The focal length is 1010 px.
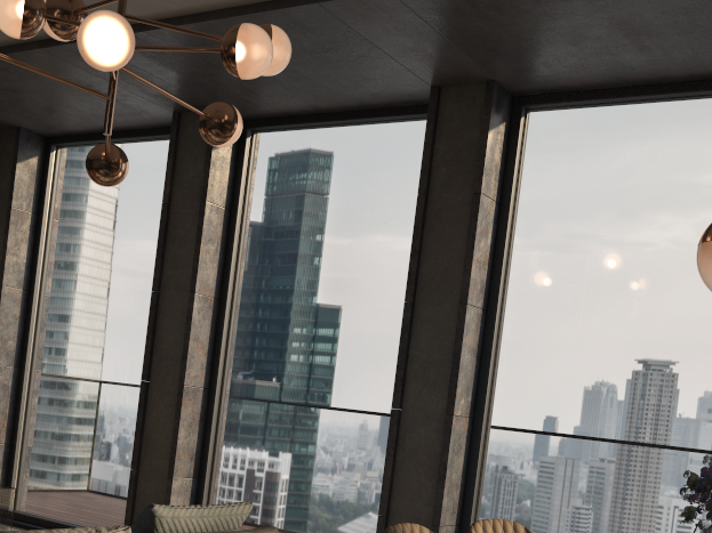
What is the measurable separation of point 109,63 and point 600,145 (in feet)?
10.1

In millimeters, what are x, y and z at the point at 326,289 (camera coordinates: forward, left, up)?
(6344, 186, -143)

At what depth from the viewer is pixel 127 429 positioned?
700 centimetres

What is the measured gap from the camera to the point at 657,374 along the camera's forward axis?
522 centimetres

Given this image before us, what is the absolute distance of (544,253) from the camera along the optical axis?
18.6 ft

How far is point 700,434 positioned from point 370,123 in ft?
8.83

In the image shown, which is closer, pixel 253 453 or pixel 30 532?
pixel 30 532

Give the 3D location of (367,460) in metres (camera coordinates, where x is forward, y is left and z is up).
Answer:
(5.96, -0.07, -1.15)

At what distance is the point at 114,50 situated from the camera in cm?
336

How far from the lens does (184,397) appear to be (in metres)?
6.42

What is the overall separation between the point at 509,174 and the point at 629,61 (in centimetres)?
88

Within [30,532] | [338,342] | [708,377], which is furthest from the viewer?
[338,342]

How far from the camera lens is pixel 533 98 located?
5.83 m

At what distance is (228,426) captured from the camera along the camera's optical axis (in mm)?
6544

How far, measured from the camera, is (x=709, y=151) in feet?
17.5

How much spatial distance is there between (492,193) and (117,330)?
9.85 ft

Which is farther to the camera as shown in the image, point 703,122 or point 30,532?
point 703,122

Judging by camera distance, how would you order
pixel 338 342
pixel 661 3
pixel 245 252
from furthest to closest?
pixel 245 252 > pixel 338 342 > pixel 661 3

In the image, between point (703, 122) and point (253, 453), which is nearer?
point (703, 122)

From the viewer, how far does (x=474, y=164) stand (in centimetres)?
568

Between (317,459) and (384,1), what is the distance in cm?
273

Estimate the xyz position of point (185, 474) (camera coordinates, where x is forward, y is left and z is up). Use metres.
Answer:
(6.43, 1.11, -1.35)

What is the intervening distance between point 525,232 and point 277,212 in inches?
67.3
